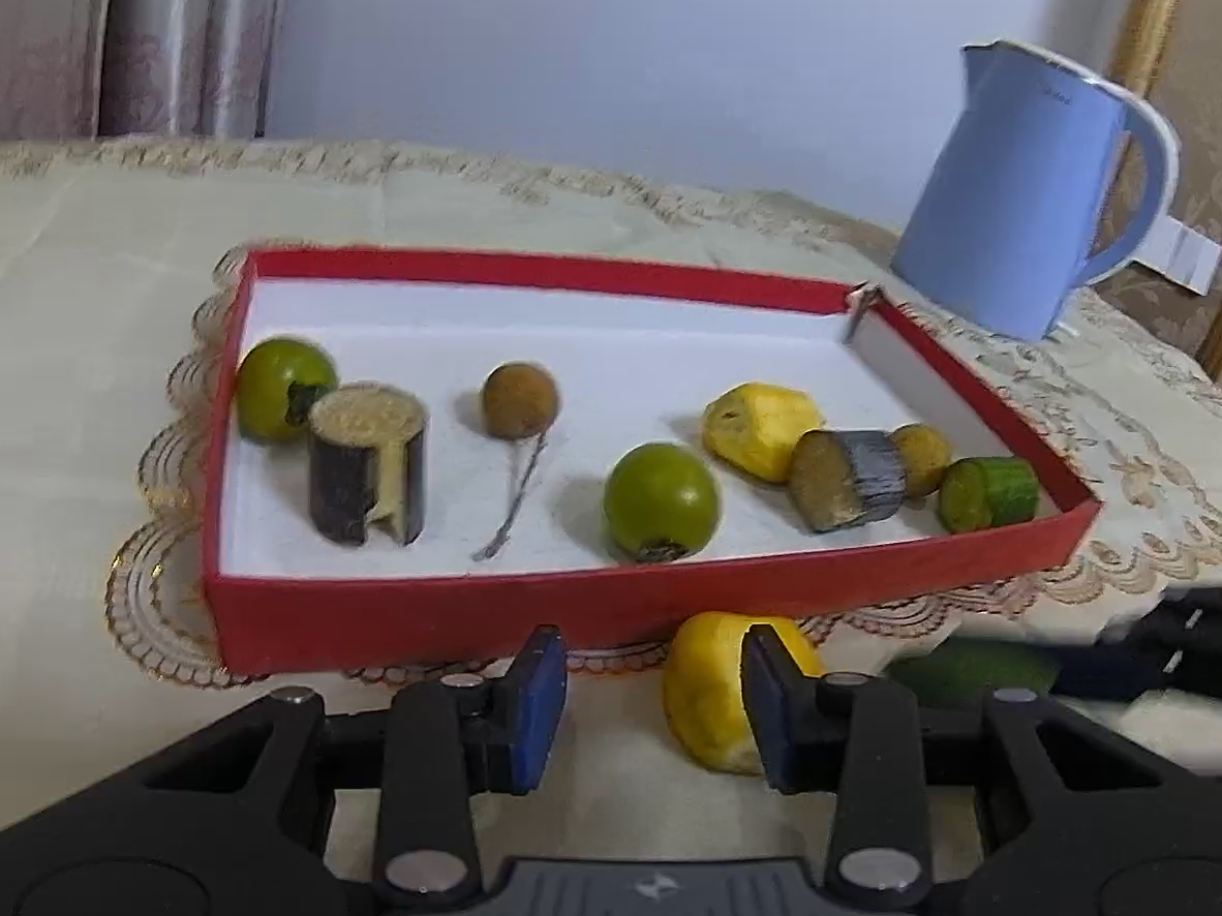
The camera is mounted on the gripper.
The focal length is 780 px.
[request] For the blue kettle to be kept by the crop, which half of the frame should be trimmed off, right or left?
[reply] left
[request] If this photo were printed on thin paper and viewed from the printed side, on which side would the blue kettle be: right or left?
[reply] right
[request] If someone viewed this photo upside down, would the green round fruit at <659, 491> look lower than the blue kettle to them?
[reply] no
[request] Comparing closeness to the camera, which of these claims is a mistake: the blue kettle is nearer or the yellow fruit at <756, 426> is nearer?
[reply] the blue kettle is nearer
